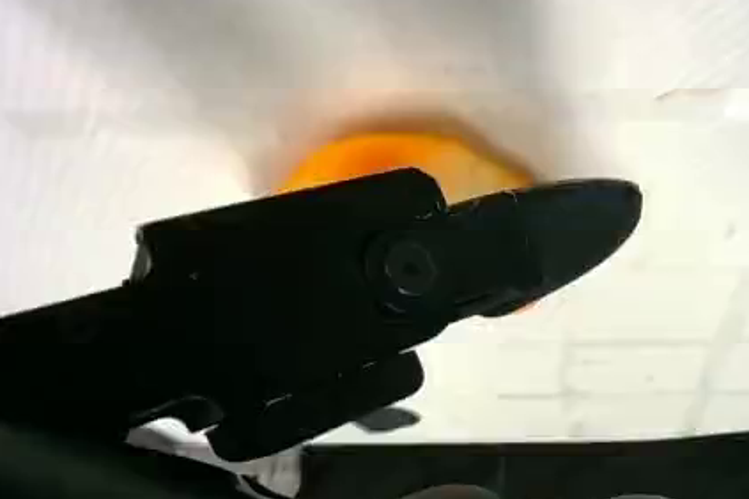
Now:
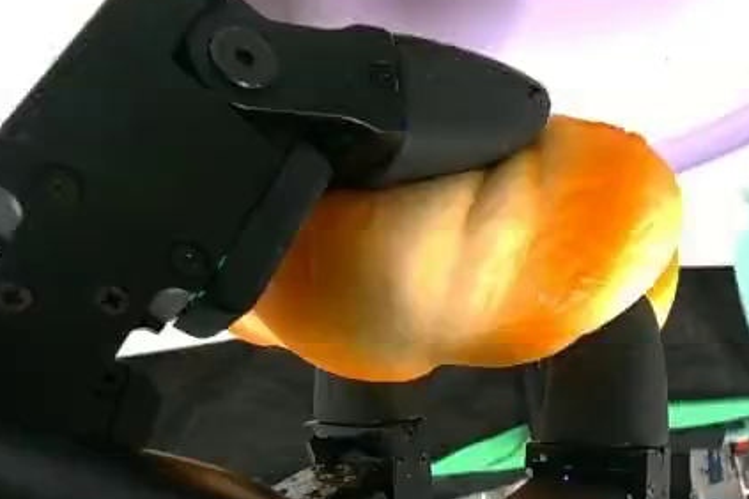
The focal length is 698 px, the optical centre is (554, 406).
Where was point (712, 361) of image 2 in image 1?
out of view
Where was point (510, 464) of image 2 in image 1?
out of view
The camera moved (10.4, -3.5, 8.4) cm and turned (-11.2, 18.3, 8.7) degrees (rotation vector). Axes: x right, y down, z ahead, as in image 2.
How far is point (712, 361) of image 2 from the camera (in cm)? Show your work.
In image 1: out of view, so can't triangulate
Estimated depth ≈ 82.0 cm
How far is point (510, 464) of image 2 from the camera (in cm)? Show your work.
In image 1: out of view, so can't triangulate
Estimated depth ≈ 87.1 cm
